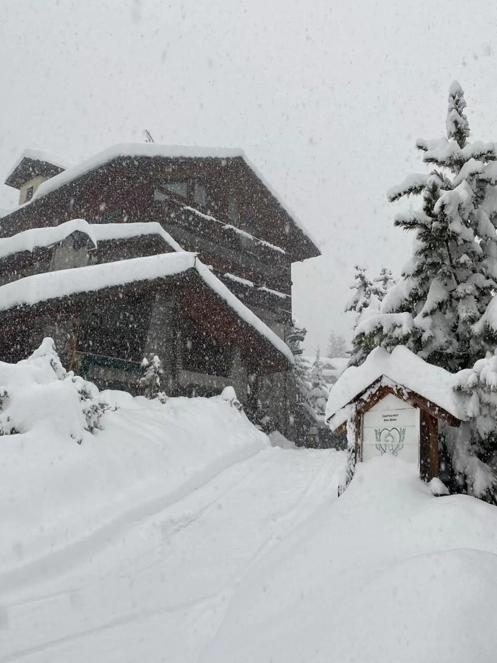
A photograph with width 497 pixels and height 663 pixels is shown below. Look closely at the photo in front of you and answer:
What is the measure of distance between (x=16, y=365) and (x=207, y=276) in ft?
21.6

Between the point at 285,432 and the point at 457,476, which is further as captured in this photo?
the point at 285,432

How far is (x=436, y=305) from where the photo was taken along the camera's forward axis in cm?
592

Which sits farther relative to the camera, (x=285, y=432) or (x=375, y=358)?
(x=285, y=432)

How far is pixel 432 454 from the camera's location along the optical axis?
5.39 m

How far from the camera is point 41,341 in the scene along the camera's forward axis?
11669 mm

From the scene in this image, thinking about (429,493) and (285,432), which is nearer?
(429,493)

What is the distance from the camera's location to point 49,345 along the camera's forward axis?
8232 mm

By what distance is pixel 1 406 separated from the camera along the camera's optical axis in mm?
6508

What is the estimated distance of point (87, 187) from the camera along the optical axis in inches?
737

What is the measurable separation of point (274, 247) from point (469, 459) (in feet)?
58.0

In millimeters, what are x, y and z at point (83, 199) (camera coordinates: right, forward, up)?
(-6189, 19195, 4960)

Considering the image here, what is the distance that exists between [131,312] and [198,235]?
5568 millimetres

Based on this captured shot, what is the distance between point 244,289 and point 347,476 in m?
14.9

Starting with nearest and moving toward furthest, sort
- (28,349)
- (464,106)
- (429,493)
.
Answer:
(429,493) < (464,106) < (28,349)

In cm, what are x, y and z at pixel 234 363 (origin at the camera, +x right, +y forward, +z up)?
(-48, 1754, -107)

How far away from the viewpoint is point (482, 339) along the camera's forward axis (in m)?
5.58

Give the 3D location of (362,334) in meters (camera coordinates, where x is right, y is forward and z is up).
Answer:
(1.34, 6.17, -0.03)

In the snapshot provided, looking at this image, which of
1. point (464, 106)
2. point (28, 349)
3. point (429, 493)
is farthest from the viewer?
point (28, 349)

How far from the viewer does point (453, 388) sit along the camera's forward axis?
5.22 m

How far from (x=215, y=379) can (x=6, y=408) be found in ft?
32.4

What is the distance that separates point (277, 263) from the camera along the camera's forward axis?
2305 cm

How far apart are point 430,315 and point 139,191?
45.8 ft
